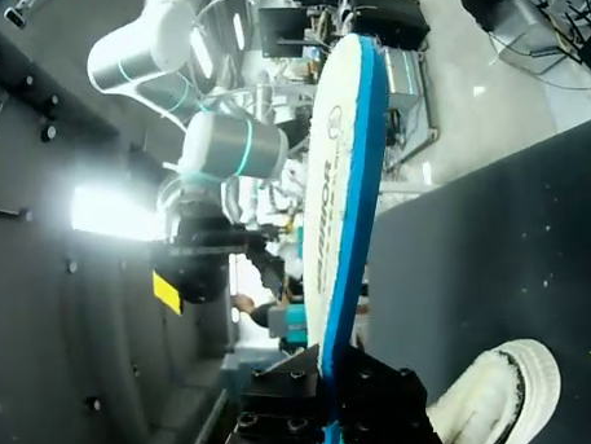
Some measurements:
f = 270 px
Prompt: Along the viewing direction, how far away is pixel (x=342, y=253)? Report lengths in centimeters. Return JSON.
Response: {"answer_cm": 7.2}

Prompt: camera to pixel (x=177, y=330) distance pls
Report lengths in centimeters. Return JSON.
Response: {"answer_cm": 421.6}

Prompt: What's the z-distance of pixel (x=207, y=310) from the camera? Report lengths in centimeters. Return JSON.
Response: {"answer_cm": 506.9}

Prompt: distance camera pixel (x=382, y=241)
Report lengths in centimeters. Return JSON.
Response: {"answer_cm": 57.0}

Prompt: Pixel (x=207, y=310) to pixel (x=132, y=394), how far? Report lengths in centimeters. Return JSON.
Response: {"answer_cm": 265.3}

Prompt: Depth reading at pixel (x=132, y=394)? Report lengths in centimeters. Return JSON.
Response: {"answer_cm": 245.9}

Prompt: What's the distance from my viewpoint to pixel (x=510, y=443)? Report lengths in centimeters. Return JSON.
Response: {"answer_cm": 9.6}

